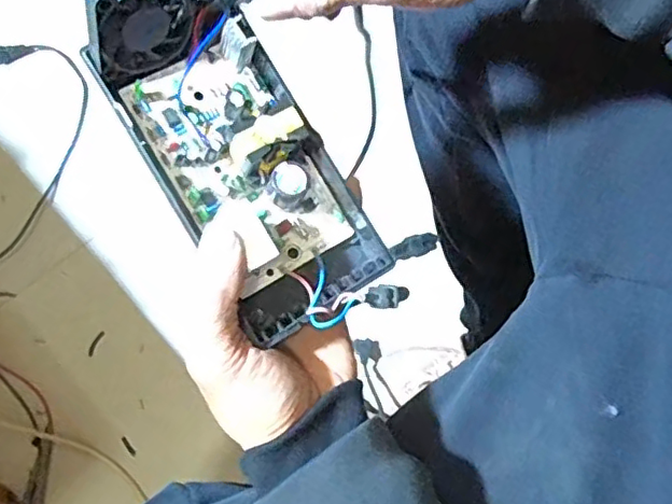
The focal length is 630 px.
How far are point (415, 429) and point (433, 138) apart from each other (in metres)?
0.287

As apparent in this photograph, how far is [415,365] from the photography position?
2.437 ft

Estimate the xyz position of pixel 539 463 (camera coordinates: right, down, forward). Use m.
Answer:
(0.112, 0.117, 0.351)

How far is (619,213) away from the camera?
0.403 metres

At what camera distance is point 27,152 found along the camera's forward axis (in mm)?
860

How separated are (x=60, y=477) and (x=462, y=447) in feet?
1.949

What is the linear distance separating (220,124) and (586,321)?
0.799ft

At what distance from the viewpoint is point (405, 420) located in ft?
1.220

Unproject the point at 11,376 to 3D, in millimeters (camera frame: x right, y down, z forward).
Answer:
(-418, 160, 788)

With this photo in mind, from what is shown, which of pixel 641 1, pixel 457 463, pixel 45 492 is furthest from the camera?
pixel 45 492

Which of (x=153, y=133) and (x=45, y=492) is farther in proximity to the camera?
(x=45, y=492)

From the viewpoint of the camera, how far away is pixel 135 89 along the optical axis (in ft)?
1.018

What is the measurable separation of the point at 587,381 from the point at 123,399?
0.603 m

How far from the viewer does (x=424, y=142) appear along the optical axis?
0.577 m

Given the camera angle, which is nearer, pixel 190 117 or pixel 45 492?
pixel 190 117

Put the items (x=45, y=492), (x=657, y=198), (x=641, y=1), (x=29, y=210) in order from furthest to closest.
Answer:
1. (x=29, y=210)
2. (x=45, y=492)
3. (x=657, y=198)
4. (x=641, y=1)

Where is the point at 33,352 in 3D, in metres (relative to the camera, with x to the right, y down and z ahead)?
(-0.395, 0.131, 0.802)

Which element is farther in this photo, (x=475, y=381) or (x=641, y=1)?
(x=475, y=381)

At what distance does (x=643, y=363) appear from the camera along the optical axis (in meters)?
0.358

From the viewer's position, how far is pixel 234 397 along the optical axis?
288mm

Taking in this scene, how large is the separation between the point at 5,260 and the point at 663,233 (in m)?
0.782

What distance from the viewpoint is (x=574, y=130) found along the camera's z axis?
1.450 ft

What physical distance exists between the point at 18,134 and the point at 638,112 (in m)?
0.785
